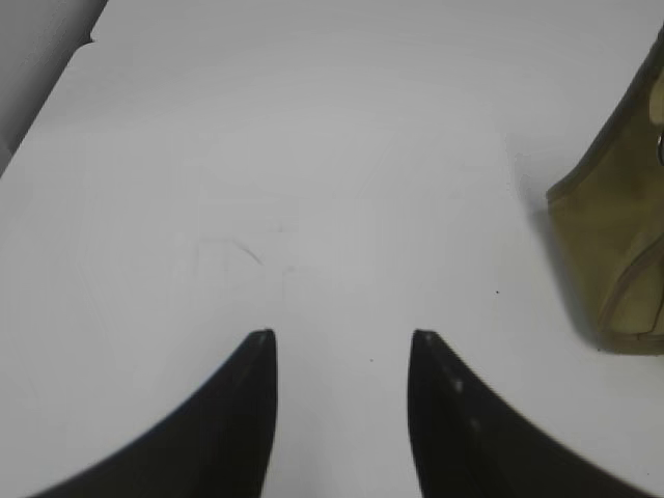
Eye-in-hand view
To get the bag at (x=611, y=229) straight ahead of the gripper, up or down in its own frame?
In the gripper's frame, pointing straight at the bag at (x=611, y=229) requires the gripper to move down.

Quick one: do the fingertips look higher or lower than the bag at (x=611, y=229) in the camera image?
In the camera image, the fingertips appear lower than the bag at (x=611, y=229).

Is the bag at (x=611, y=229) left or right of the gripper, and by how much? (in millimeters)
Roughly 206 millimeters to the right for the bag at (x=611, y=229).

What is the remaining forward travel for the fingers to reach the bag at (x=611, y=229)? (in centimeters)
26.5 centimeters in the pointing direction.

